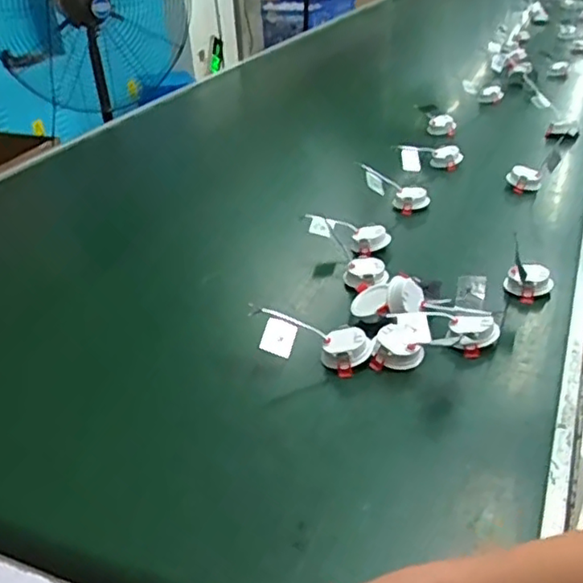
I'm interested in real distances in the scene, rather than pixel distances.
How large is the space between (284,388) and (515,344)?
1.083 ft

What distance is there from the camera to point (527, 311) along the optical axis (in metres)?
0.977

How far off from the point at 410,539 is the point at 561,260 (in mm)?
862

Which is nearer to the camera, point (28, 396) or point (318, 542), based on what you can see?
point (318, 542)

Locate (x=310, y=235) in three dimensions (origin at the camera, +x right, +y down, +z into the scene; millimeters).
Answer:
(37, -106, 1195)

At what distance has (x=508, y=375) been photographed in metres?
0.827

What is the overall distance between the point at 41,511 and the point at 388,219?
0.823 metres

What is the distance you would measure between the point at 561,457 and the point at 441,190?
768mm

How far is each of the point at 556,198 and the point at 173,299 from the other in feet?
2.676

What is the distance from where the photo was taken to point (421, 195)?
1.271 metres

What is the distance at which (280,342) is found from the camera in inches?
33.37

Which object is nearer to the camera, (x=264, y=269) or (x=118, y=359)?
(x=118, y=359)

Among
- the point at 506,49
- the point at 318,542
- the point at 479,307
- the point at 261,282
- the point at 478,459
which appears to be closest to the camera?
the point at 318,542

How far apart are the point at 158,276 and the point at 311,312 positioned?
11.39 inches

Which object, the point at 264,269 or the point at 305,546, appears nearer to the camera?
the point at 305,546

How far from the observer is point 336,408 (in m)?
0.790

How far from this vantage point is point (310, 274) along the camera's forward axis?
46.14 inches

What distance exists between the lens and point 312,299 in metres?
1.012

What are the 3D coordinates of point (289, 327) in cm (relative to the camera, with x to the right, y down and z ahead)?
(-0.3, 4.9, 85.7)

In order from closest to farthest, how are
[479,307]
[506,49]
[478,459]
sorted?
[478,459] < [479,307] < [506,49]

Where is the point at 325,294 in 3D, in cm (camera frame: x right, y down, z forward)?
(5.6, 0.6, 104.1)

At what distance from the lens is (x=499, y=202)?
133.9 cm

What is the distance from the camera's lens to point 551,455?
2.278ft
